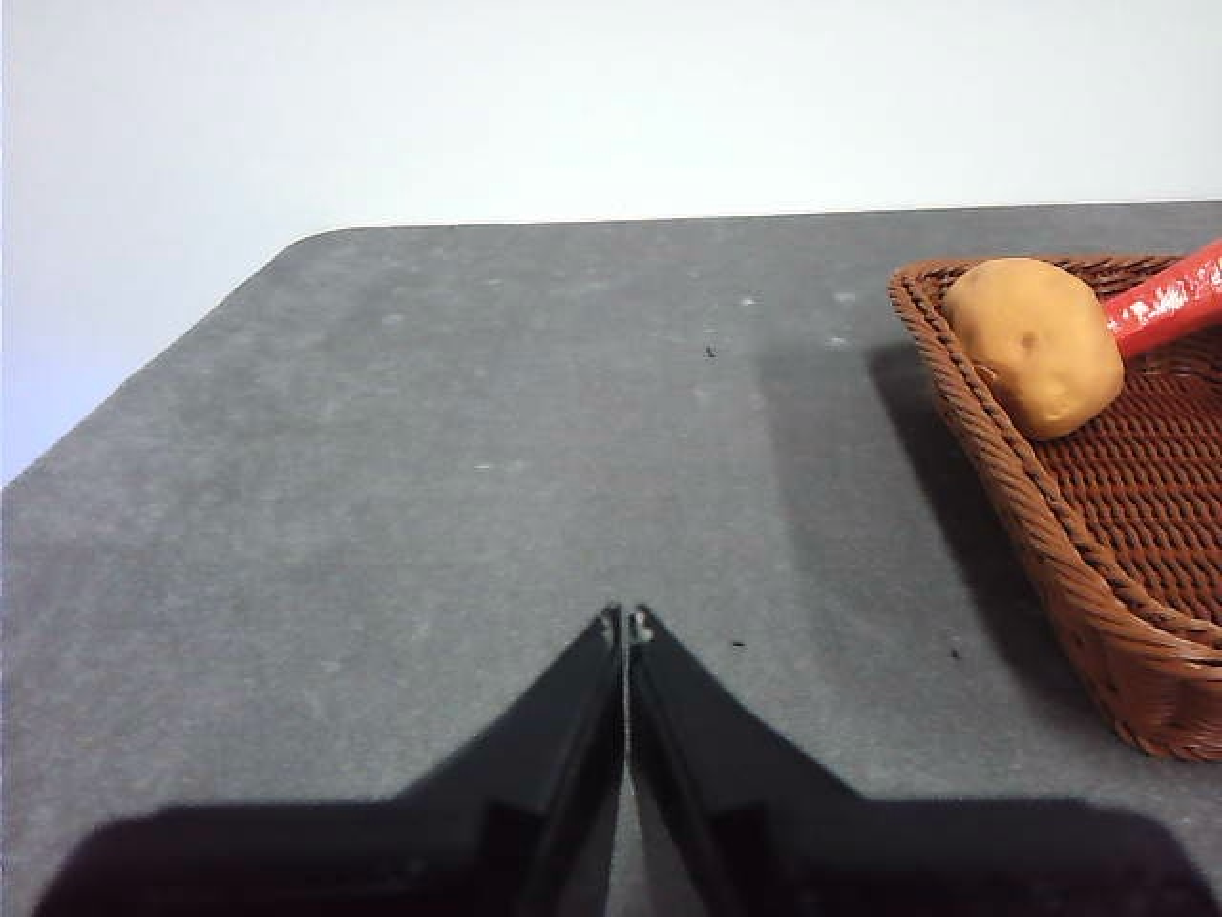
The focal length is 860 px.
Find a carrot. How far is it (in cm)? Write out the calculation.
Pixel: (1169, 298)
Opposite edges: (1159, 272), (1186, 331)
Apparent size = sqrt((1186 - 1159)**2 + (331 - 272)**2) = 65 px
Real size ~ 3.0 cm
Distance = focal length * real size / apparent size = 860 * 3.0 / 65 = 39.7 cm
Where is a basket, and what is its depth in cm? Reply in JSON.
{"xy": [1070, 535], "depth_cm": 24.6}
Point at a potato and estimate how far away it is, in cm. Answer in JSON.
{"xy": [1033, 346], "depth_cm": 35.9}
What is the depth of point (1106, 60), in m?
0.670
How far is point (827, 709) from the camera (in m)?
0.274
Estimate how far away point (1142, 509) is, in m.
0.339
